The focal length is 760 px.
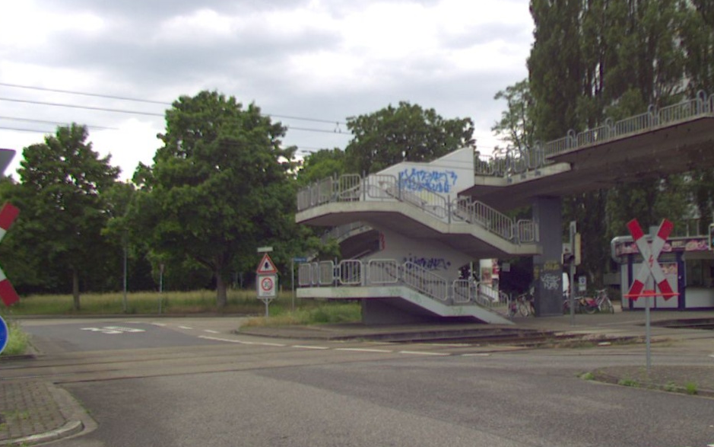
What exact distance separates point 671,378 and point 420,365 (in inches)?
226

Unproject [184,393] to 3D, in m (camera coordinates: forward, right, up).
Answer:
(11.47, -2.59, -2.48)

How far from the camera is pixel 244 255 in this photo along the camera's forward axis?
156 feet

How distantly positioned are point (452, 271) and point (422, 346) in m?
9.08

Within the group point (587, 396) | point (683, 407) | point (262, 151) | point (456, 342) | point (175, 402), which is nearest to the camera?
point (683, 407)

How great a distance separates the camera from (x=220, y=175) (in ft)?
163

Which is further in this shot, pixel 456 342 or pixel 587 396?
pixel 456 342

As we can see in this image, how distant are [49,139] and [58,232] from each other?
7957 mm

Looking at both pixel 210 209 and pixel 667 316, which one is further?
pixel 210 209

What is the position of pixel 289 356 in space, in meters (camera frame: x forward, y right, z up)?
(18.59, -1.65, -3.17)

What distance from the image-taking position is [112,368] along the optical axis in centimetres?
1674

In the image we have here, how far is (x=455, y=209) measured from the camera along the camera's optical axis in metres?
30.3

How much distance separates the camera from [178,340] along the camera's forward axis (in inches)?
1056

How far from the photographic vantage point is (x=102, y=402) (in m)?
10.7

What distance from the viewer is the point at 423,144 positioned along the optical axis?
56.2 m

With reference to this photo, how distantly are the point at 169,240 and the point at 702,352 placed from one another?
3501 cm

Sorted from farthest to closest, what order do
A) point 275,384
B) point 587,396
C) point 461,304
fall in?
point 461,304 → point 275,384 → point 587,396

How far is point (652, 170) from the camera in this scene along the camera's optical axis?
84.2 ft

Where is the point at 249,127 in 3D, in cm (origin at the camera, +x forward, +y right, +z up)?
(4958, -686, 590)

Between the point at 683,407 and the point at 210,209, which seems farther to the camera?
the point at 210,209

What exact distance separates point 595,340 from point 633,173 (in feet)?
21.9

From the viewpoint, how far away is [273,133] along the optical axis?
1951 inches

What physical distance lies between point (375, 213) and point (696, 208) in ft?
132
